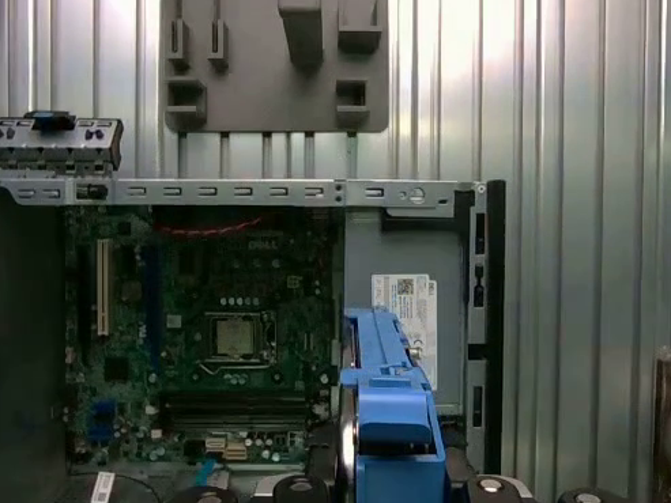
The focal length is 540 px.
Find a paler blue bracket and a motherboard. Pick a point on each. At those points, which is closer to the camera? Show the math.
Paler blue bracket: at (400, 453), depth ~ 13.2 cm
Motherboard: at (204, 307), depth ~ 48.8 cm
Depths: 13.2 < 48.8
Closer to the camera: paler blue bracket
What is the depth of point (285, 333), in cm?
49.2
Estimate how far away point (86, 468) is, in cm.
49.2
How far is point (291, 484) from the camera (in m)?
0.11
